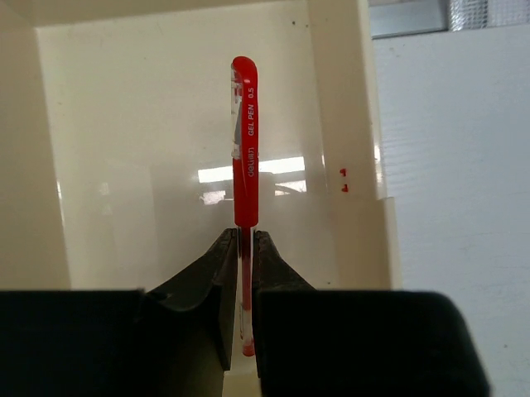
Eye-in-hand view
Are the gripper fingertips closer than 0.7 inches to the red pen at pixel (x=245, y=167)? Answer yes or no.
no

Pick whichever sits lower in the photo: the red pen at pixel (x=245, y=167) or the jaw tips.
the jaw tips

